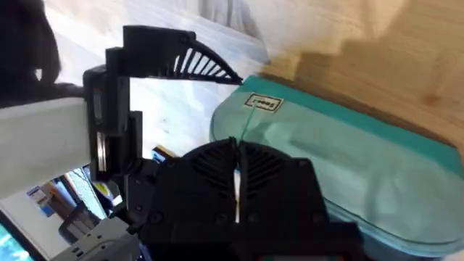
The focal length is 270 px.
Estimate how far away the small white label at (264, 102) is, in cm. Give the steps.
True size ≈ 3.3 cm
Edges: (247, 99), (280, 106)
Size in the image = √((280 - 247)² + (106 - 99)²) = 34 px
Distance from the camera = focal length · true size / size in the image = 270 · 3.3 / 34 = 26.2 cm
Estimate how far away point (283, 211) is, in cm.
11.5
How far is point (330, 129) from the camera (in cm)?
22.2
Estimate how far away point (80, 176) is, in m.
0.797
